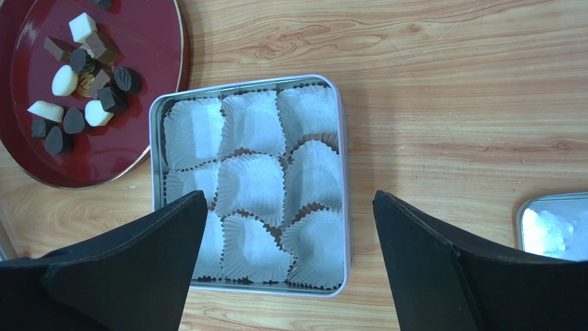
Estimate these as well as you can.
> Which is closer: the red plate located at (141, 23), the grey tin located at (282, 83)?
Closer: the grey tin
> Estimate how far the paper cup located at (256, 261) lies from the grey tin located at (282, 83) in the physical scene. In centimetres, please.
Straight line: 17 centimetres.
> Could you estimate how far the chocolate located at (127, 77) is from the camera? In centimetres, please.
It's about 34 centimetres away.
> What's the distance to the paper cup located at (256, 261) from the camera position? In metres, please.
Depth: 0.28 metres.
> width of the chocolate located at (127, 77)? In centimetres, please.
It's about 3 centimetres across.
